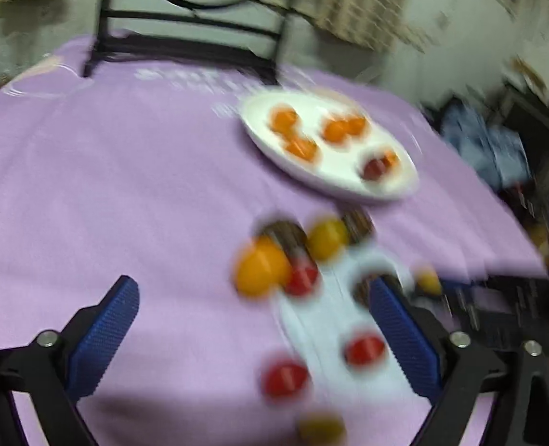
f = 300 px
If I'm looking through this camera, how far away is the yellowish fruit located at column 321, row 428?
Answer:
131 mm
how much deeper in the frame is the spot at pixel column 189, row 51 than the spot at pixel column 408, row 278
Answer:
191 mm
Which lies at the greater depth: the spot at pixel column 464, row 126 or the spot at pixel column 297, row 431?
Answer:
the spot at pixel column 464, row 126
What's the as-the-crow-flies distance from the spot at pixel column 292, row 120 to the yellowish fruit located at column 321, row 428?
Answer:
327 mm
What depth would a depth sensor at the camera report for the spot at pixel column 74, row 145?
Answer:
241 mm
